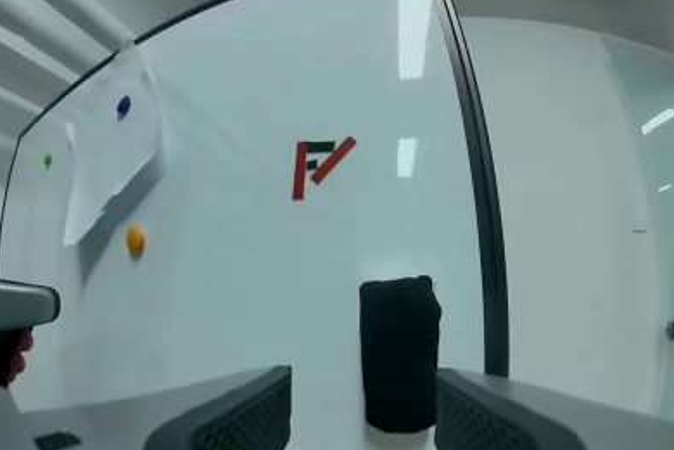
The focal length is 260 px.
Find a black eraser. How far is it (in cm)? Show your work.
Pixel: (400, 353)
Edge pixels: (362, 354), (438, 354)
Apparent span = 438 - 362 = 76 px
True span: about 5.8 cm
Depth = focal length * true span / apparent span = 260 * 5.8 / 76 = 19.8 cm
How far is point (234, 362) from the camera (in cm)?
21.7
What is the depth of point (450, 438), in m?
0.079
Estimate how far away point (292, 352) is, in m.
0.210
